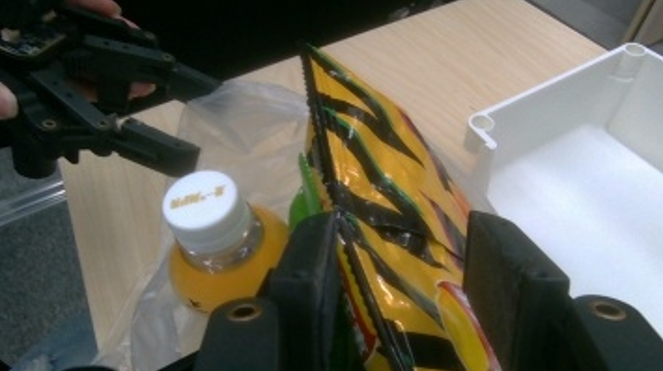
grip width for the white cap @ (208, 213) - 1.0 inches
